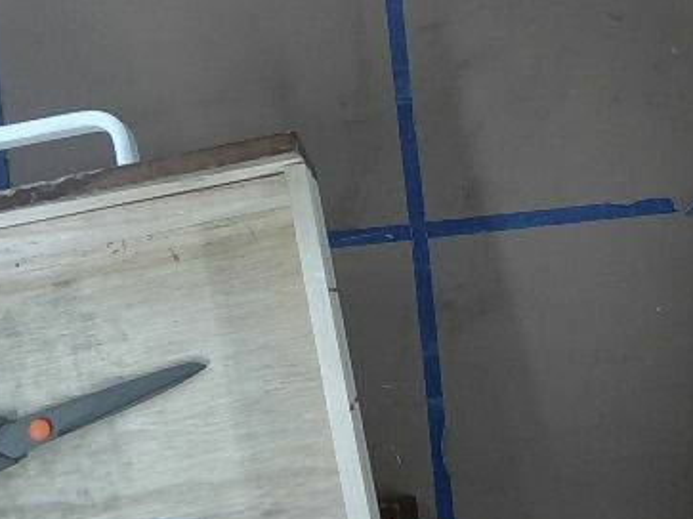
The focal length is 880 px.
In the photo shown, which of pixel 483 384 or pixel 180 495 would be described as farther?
pixel 483 384

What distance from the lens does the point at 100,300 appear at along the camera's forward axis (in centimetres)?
43.1

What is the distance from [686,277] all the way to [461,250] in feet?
0.447

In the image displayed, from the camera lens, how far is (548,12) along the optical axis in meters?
0.509

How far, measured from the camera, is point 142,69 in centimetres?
52.8

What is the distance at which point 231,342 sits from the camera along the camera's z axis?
0.423m

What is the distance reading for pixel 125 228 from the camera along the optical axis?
0.410 m

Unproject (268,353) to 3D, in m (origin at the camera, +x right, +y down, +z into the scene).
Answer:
(-0.036, 0.044, 0.421)

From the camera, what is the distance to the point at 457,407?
534 millimetres

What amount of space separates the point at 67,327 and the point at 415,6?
0.264 m

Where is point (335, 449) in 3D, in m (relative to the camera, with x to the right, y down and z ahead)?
(-0.005, 0.080, 0.380)

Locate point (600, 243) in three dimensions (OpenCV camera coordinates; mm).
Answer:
(152, -10, 520)

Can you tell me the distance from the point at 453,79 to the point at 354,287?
5.42 inches

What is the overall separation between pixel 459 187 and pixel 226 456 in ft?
0.683

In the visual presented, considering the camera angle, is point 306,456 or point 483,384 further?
point 483,384

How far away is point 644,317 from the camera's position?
522 mm

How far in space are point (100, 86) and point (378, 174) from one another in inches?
6.84

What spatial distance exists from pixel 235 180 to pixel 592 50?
249mm

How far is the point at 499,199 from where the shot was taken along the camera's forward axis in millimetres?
521

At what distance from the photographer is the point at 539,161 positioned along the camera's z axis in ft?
1.699

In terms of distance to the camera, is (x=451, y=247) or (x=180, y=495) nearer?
(x=180, y=495)
